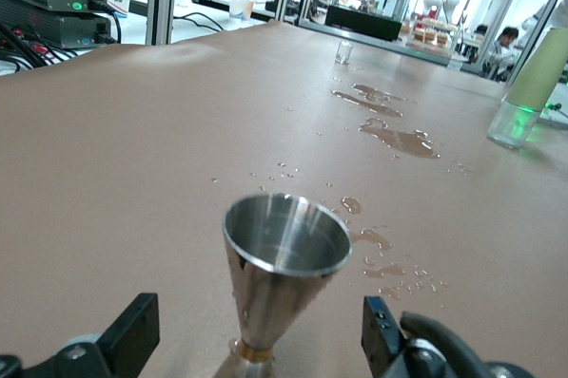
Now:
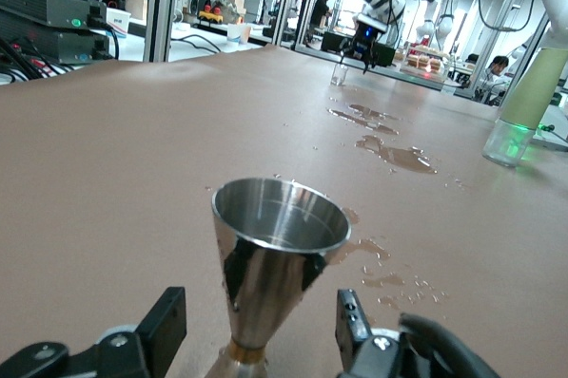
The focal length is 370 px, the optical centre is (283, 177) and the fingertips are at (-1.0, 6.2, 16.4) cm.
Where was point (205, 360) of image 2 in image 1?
[217, 352]
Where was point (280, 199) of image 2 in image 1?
[286, 213]
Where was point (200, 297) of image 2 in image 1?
[209, 290]
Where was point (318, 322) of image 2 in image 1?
[320, 312]
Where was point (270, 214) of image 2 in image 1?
[277, 226]
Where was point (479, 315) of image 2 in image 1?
[476, 304]
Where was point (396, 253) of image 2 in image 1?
[397, 242]
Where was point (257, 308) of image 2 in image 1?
[264, 318]
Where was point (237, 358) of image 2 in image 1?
[246, 357]
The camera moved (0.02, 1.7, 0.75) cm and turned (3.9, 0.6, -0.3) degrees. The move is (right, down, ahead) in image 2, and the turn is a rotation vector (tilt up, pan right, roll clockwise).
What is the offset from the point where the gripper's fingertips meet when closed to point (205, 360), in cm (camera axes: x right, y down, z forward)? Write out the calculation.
Match in image 1: (217, 352)
Lens distortion: small
Corrected for the turn = (217, 352) rotated by (-3.9, -0.6, 0.3) degrees = (210, 384)
Parallax in y = 384 − 360 = 24 px
Pixels from centre = 384 − 177 = 207 px
Depth = (focal length × move down − pixels from centre × move ahead) / parallax = (370 × 1.7 − 207 × 0.75) / 24 = (629 − 155.25) / 24 = 473.75 / 24 = 19.7 cm
Right of the camera = (x − centre x) × depth / focal length = (205 − 283) × 19.7 / 370 = -4.2 cm
Down from the camera = (y − centre y) × depth / focal length = (360 − 177) × 19.7 / 370 = 9.7 cm
From the fingertips = (right, down, depth) − fingertips = (-4.2, 9.7, 19.7) − (-1.0, 6.2, 16.4) = (-3.2, 3.5, 3.3) cm
If I closed now, would that point be between the fingertips? no
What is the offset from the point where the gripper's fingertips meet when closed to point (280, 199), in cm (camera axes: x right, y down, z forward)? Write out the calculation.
Match in image 1: (286, 213)
Lens distortion: small
Corrected for the turn = (286, 213) rotated by (-3.9, -0.6, 0.3) degrees = (282, 239)
Parallax in y = 239 − 199 = 40 px
Pixels from centre = 239 − 177 = 62 px
Depth = (focal length × move down − pixels from centre × move ahead) / parallax = (370 × 1.7 − 62 × 0.75) / 40 = (629 − 46.5) / 40 = 582.5 / 40 = 14.6 cm
Right of the camera = (x − centre x) × depth / focal length = (280 − 283) × 14.6 / 370 = -0.1 cm
Down from the camera = (y − centre y) × depth / focal length = (199 − 177) × 14.6 / 370 = 0.9 cm
From the fingertips = (right, down, depth) − fingertips = (-0.1, 0.9, 14.6) − (-1.0, 6.2, 16.4) = (0.9, -5.3, -1.8) cm
If I closed now, would that point be between the fingertips? no
